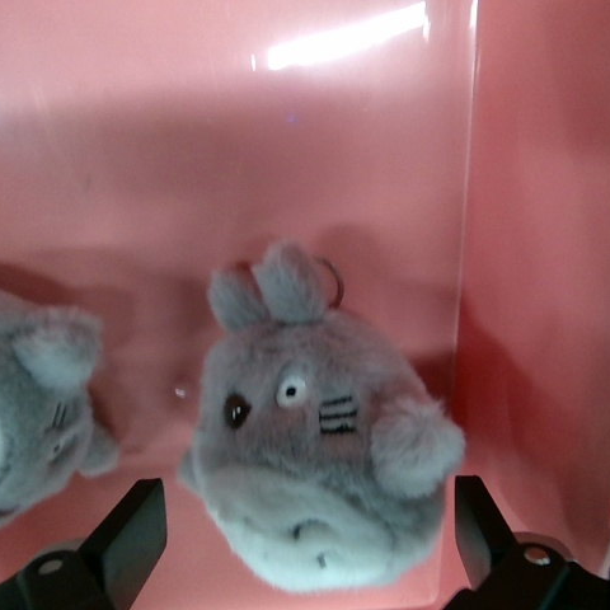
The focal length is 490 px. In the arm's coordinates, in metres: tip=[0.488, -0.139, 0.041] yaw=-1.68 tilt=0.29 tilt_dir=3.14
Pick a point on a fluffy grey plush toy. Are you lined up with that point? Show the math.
Fluffy grey plush toy: pixel (320, 458)
Spot straight below the gripper: (310, 486)
Offset right in the picture ≈ 0.005 m
Offset up in the picture ≈ 0.029 m
Picture right, in the arm's axes = (cos(yaw), sin(yaw)) = (cos(-1.68), sin(-1.68)) = (-0.109, -0.994)
Picture up, in the arm's axes = (-sin(yaw), cos(yaw)) = (0.994, -0.109)
Move = offset right × picture right + offset up × picture up = 0.005 × (-0.109, -0.994) + 0.029 × (0.994, -0.109) = (0.028, -0.008) m
Target = tip + move = (0.488, -0.139) + (0.028, -0.008) = (0.516, -0.147) m
Distance to move = √(0.028² + (-0.008)²) = 0.029 m
Lined up (within 0.02 m)? 0.029 ≥ 0.02, so no
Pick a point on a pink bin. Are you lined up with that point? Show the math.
Pink bin: pixel (505, 165)
Spot straight below the gripper: (310, 486)
Offset right in the picture ≈ 0.058 m
Offset up in the picture ≈ 0.102 m
Picture right, in the arm's axes = (cos(yaw), sin(yaw)) = (cos(-1.68), sin(-1.68)) = (-0.109, -0.994)
Picture up, in the arm's axes = (-sin(yaw), cos(yaw)) = (0.994, -0.109)
Move = offset right × picture right + offset up × picture up = 0.058 × (-0.109, -0.994) + 0.102 × (0.994, -0.109) = (0.095, -0.069) m
Target = tip + move = (0.488, -0.139) + (0.095, -0.069) = (0.583, -0.208) m
Distance to move = √(0.095² + (-0.069)²) = 0.117 m
Lined up (within 0.02 m)? 0.117 ≥ 0.02, so no
